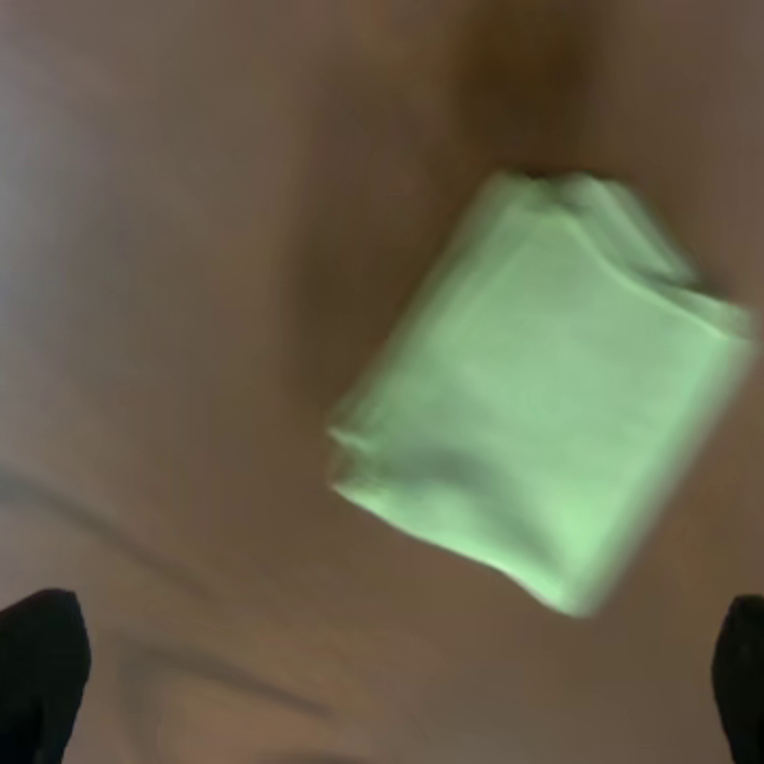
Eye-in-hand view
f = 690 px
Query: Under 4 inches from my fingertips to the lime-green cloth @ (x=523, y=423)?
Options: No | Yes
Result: No
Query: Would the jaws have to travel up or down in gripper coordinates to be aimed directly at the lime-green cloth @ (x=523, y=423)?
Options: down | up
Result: down
